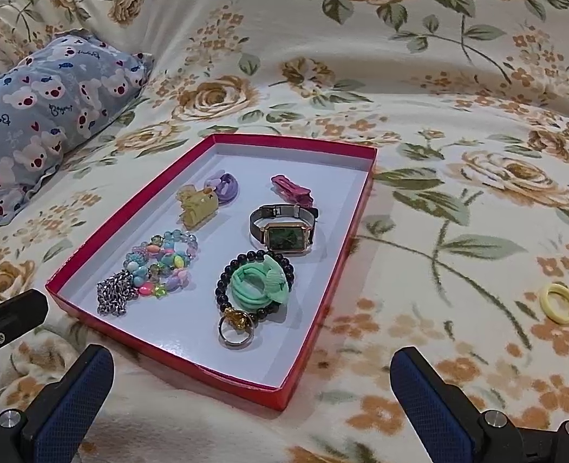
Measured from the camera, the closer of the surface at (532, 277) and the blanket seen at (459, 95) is the surface at (532, 277).
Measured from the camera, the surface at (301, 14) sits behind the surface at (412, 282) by 30.9 centimeters.
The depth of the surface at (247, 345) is 20.4 centimeters.
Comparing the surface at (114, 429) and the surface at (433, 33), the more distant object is the surface at (433, 33).
